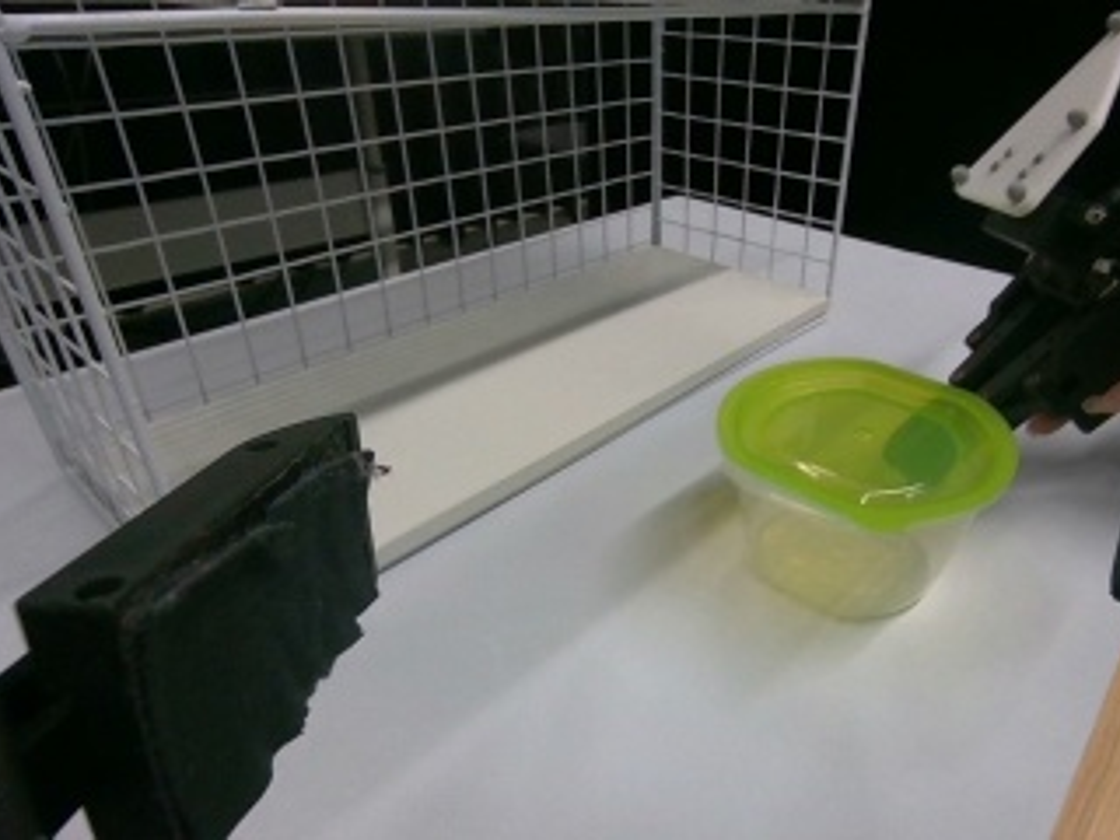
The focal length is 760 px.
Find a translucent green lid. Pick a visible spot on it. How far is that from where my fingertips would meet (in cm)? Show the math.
Where the fingertips would meet: at (741, 464), depth ≈ 11.2 cm
Translucent green lid: at (866, 439), depth ≈ 29.1 cm
Forward = object depth - fingertip depth = 29.1 - 11.2 = 17.9 cm
Right of the fingertips ≈ 6.5 cm
Down from the fingertips ≈ 0.1 cm
Total distance = sqrt(forward^2 + right^2 + down^2) = sqrt(17.9^2 + 6.5^2 + 0.1^2) = 19.0 cm
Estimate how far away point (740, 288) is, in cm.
51.3
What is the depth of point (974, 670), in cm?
25.6
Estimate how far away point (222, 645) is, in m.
0.062
